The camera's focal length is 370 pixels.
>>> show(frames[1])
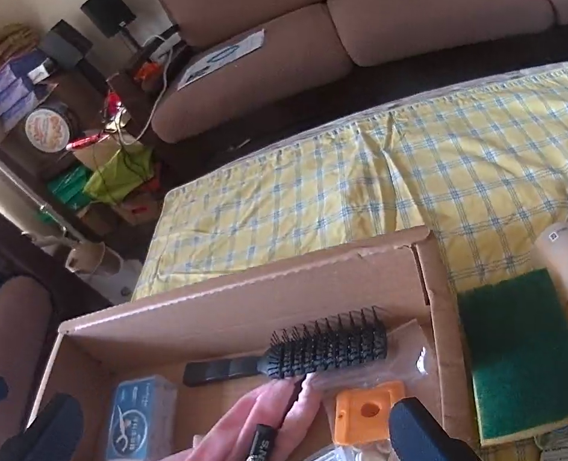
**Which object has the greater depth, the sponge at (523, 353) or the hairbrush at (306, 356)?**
Farther: the hairbrush

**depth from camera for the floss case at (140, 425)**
It's roughly 275 mm from the lens.

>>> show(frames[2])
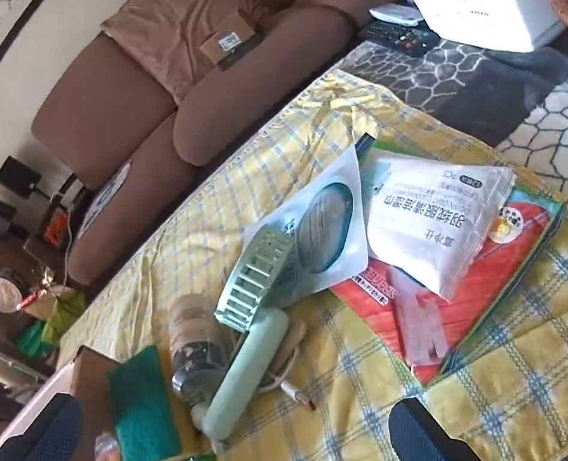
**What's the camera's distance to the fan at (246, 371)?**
Close to 248 mm.

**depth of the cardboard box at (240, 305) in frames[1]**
The depth is 272 mm.

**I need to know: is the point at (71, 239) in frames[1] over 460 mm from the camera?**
yes

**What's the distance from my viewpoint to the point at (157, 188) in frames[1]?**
The camera is 1325 mm from the point at (157, 188) in frames[1].

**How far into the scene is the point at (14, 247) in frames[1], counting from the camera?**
Roughly 725 mm.

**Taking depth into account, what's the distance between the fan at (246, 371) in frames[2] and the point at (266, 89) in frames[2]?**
Looks like 886 mm.

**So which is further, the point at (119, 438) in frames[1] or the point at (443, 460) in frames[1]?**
The point at (119, 438) in frames[1].

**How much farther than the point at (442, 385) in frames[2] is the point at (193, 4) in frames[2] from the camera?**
1064 mm more distance.

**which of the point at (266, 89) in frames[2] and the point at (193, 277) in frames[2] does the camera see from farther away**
The point at (266, 89) in frames[2] is farther.

